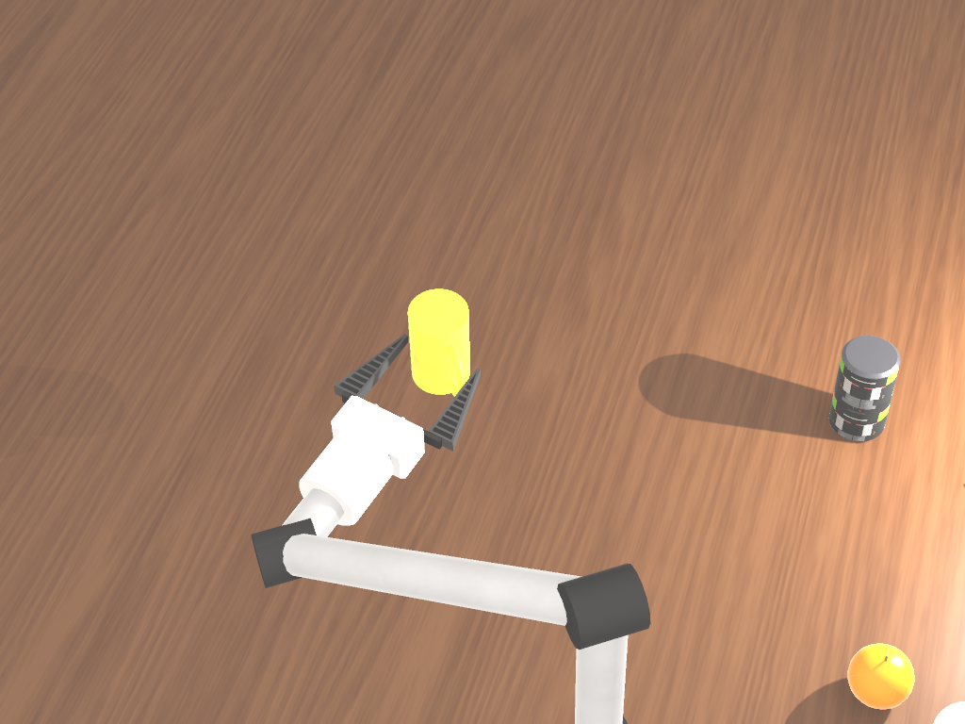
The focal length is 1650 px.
1. Of the two, pixel (178, 186) and the can at (864, 387), which one is farther back?
1. pixel (178, 186) 2. the can at (864, 387)
1.
2. What distance separates the can at (864, 387) from the mug at (439, 341)?
1. 0.5 metres 2. 0.3 metres 3. 0.7 metres 4. 1.1 metres
1.
3. Give me the depth of the mug at (439, 341).
1. 1.8 metres 2. 1.0 metres
1.
4. How much distance separates the camera from pixel (424, 278)?
1. 1.0 metres 2. 2.2 metres
2.
5. So is pixel (567, 582) further from the camera than 3 metres, would you say?
1. No 2. Yes
1.
6. Judge whether pixel (897, 676) lies more than 1.1 metres away from the camera.
1. No 2. Yes
2.
7. What's the z-distance of pixel (237, 21) from the camera?
1. 2.5 metres 2. 3.8 metres 3. 1.7 metres 4. 1.1 metres
1.
8. Depth reading at pixel (440, 319)?
1. 0.9 metres 2. 1.8 metres 3. 0.4 metres
2.
